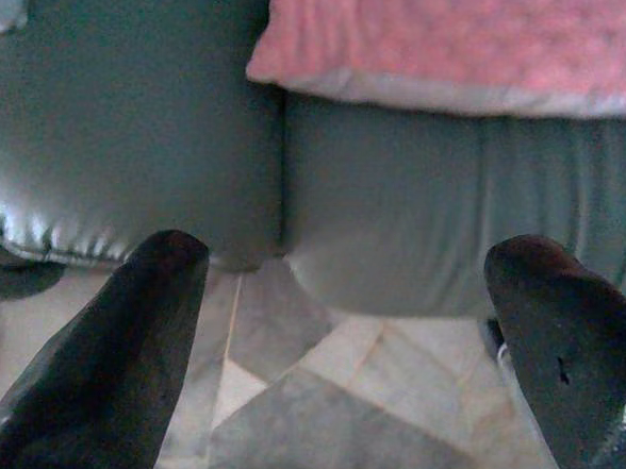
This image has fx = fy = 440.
Question: Depth estimate for point 148,445, please. (Unit: m) Answer in JSON.
Answer: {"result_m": 0.069}

Question: Which of these two is further from the camera: point 457,83, point 320,250? Answer in JSON.
Answer: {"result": "point 320,250"}

Question: Estimate, in the real 3D scene, the distance from point 457,83 to point 463,121. (Unit: m) Answer in JSON.
Answer: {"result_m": 0.048}

Question: How far back from the lens is point 463,121 in m? Answer in JSON.
Answer: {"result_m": 0.289}

Question: Ranking point 134,330 and point 466,186 by distance from the camera, which comes out farther? Answer in JSON.
Answer: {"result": "point 466,186"}

